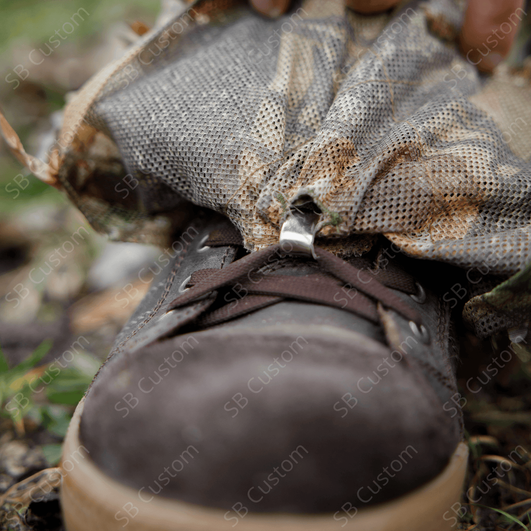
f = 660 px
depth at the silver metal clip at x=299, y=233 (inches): 7.1
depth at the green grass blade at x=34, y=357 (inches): 10.1
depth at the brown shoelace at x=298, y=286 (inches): 6.9
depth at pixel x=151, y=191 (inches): 8.8
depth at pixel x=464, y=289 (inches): 7.7
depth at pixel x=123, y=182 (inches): 9.9
